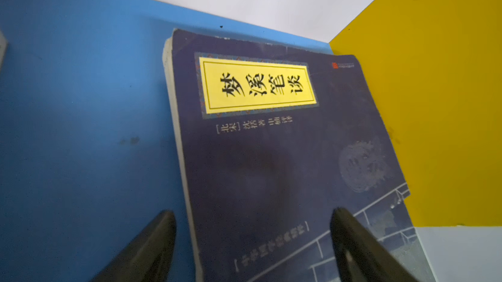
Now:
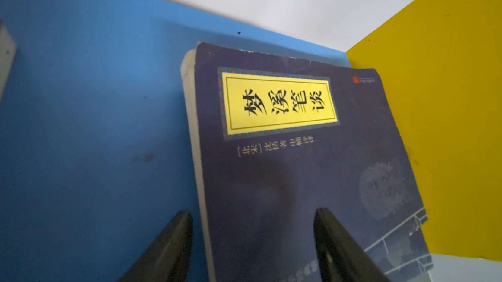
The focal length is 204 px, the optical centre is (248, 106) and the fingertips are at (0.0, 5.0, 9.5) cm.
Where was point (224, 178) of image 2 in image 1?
[204, 153]
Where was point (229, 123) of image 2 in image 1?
[208, 103]
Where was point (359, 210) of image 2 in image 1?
[339, 184]
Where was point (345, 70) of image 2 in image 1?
[324, 56]
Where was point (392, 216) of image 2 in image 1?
[373, 190]
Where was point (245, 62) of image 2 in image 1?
[221, 48]
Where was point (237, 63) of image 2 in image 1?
[214, 48]
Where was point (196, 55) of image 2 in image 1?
[173, 41]
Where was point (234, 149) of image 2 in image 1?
[212, 126]
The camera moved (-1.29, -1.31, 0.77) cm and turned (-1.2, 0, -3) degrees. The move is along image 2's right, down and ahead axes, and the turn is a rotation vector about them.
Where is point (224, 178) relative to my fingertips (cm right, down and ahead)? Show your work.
Match in image 1: (204, 153)
Lens distortion: small
With the camera's turn undone = (204, 153) rotated by (1.2, 0, 3) degrees = (202, 146)
Disparity in y = 146 − 178 = -32 px
Pixels from centre = 146 − 106 = 40 px
Depth = (focal length × move down − pixels from centre × move ahead) ÷ disparity = (204 × (-1.31) − 40 × 0.77) ÷ (-32) = (-267.24 − 30.8) ÷ (-32) = -298.04 ÷ (-32) = 9.3 cm
Right of the camera ≈ -1.1 cm
Down from the camera ≈ 3.1 cm
Offset = (right, down, depth) − fingertips = (-1.1, 3.1, 9.3) − (0.0, 5.0, 9.5) = (-1.1, -1.9, -0.2) cm
Would closing now pinch that exact spot? no
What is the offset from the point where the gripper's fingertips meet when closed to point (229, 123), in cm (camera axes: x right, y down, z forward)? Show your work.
Match in image 1: (208, 103)
Lens distortion: small
With the camera's turn undone = (208, 103) rotated by (1.2, 0, 3) degrees = (208, 97)
Disparity in y = 97 − 123 = -26 px
Pixels from centre = 97 − 106 = -9 px
Depth = (focal length × move down − pixels from centre × move ahead) ÷ disparity = (204 × (-1.31) − (-9) × 0.77) ÷ (-26) = (-267.24 − (-6.93)) ÷ (-26) = -260.31 ÷ (-26) = 10.0 cm
Right of the camera = (x − centre x) × depth ÷ focal length = (229 − 248) × 10.0 ÷ 204 = -0.9 cm
Down from the camera = (y − centre y) × depth ÷ focal length = (123 − 106) × 10.0 ÷ 204 = 0.8 cm
Offset = (right, down, depth) − fingertips = (-0.9, 0.8, 10.0) − (0.0, 5.0, 9.5) = (-0.9, -4.2, 0.5) cm
Would closing now pinch that exact spot? no
